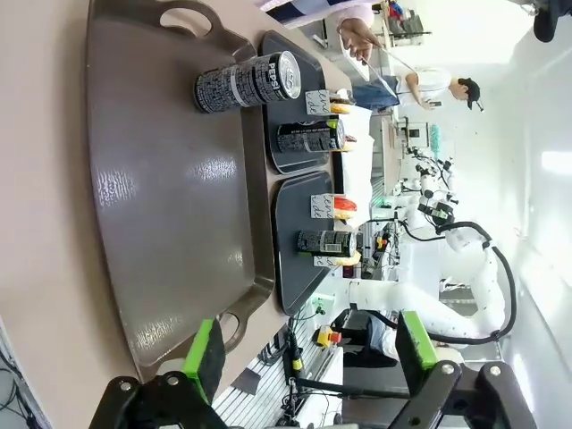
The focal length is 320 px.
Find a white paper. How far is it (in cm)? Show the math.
Pixel: (316, 98)
Endpoints: (305, 104), (329, 102)
Apparent span = √((329 − 305)² + (104 − 102)²) = 24 px
Actual span ≈ 5.1 cm
Depth = focal length × actual span ÷ apparent span = 320 × 5.1 ÷ 24 = 68.0 cm
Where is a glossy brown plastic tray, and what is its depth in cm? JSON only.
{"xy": [181, 188], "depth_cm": 33.6}
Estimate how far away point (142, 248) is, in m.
0.289
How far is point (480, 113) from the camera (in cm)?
337.2
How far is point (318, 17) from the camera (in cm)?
68.0
